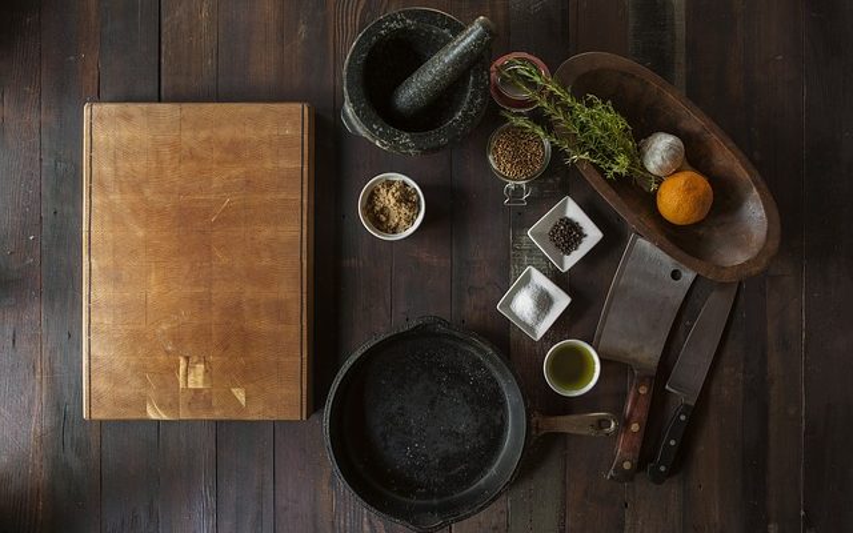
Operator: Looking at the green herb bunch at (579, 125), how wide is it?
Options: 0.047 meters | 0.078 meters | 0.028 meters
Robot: 0.078 meters
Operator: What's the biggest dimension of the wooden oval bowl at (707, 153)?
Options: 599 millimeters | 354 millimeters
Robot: 354 millimeters
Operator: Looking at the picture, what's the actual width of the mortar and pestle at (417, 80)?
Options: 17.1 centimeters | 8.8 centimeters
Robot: 17.1 centimeters
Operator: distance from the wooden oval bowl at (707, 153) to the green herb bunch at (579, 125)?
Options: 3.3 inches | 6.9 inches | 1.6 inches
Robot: 6.9 inches
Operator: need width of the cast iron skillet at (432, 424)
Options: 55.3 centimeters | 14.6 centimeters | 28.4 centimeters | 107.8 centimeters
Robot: 28.4 centimeters
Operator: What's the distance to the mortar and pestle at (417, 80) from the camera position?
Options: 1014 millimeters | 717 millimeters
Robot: 1014 millimeters
